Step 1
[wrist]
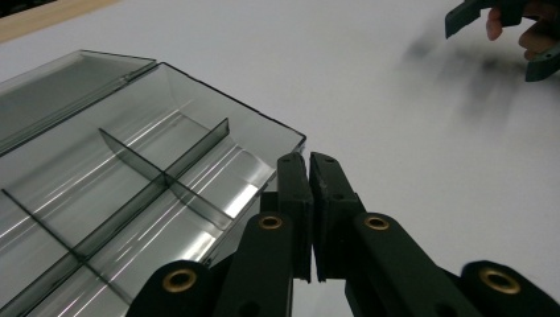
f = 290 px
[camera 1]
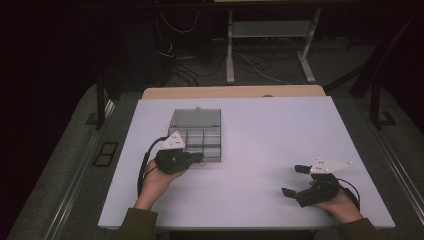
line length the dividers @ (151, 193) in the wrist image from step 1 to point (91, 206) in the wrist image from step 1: 0.044 m
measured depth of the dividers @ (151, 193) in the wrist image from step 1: 0.171 m
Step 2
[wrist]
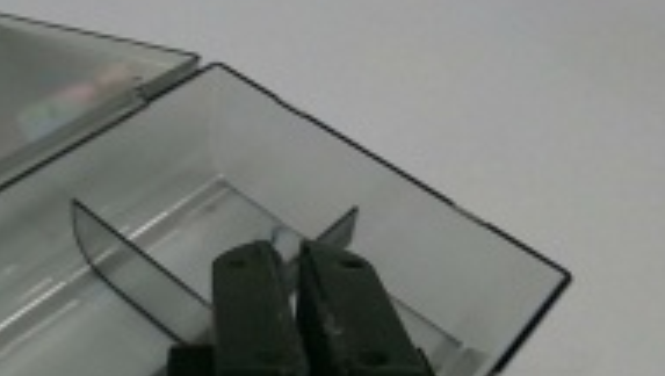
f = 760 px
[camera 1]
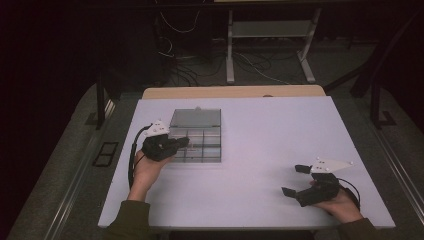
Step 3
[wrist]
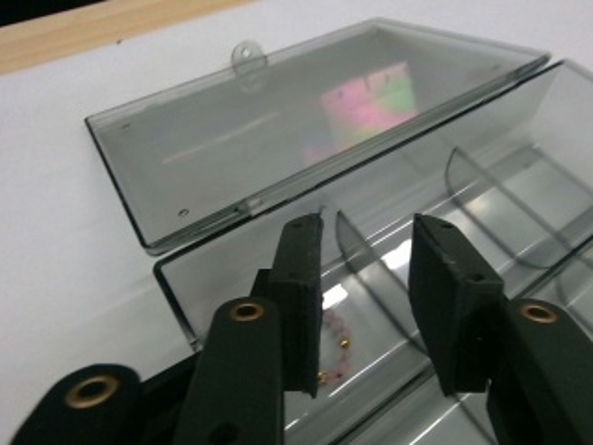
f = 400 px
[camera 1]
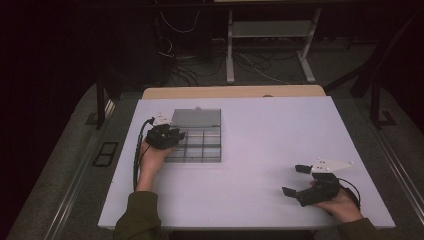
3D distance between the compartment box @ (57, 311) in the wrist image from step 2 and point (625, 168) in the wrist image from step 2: 0.225 m
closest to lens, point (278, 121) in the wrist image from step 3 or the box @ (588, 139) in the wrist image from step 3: The box @ (588, 139) in the wrist image from step 3
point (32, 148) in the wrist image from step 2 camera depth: 0.196 m
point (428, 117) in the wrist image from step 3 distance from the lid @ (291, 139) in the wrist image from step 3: 0.077 m
